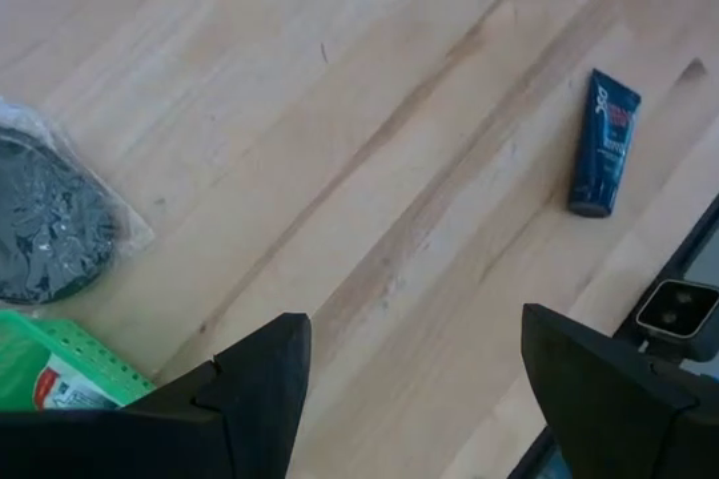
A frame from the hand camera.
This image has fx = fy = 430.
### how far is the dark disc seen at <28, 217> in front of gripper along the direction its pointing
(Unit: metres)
0.114 m

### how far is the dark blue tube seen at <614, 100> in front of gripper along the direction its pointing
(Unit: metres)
0.224 m

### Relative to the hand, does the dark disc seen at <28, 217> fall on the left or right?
left

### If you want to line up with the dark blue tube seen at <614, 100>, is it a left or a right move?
right

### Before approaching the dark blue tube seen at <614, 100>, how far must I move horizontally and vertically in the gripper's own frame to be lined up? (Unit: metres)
0.160 m right, then 0.048 m up

